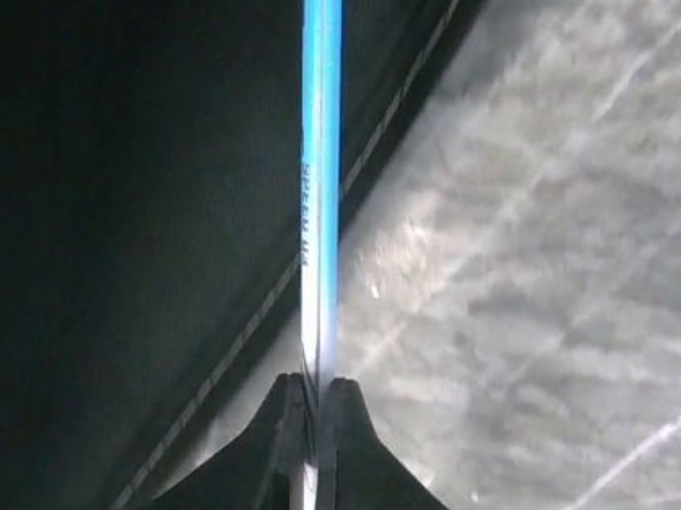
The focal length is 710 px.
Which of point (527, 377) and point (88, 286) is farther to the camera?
point (88, 286)

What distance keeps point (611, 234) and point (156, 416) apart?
0.549 ft

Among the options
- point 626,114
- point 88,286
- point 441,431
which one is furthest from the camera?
point 88,286

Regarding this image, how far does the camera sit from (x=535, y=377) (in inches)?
8.03

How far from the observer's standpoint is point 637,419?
19.8 centimetres

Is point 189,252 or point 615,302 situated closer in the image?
point 615,302

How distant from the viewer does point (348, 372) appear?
22.4 centimetres

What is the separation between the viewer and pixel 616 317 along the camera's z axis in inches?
7.52

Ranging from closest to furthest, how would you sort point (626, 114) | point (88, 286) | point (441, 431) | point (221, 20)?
point (626, 114), point (221, 20), point (441, 431), point (88, 286)

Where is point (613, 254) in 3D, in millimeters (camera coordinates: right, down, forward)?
(72, 0, 186)

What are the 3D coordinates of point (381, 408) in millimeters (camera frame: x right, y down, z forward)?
(13, 50, 224)

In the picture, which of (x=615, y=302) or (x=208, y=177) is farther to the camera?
(x=208, y=177)

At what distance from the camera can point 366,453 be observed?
0.096m

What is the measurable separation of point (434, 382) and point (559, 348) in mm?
39

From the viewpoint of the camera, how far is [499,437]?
213mm

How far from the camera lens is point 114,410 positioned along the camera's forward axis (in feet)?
0.847

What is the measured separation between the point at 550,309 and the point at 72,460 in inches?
7.63

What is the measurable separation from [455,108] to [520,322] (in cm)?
6.3

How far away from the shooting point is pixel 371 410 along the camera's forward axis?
22.5 cm

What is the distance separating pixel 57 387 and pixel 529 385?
171mm

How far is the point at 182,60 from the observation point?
20.5 centimetres

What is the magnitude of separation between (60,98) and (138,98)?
0.092ft

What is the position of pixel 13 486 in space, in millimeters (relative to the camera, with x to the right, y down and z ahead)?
(-136, 96, 287)
